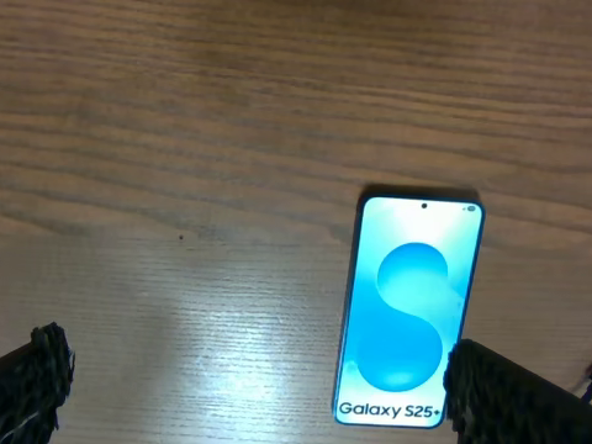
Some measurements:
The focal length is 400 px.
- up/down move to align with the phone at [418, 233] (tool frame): Down by 3.9 cm.
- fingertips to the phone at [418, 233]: 17.6 cm.
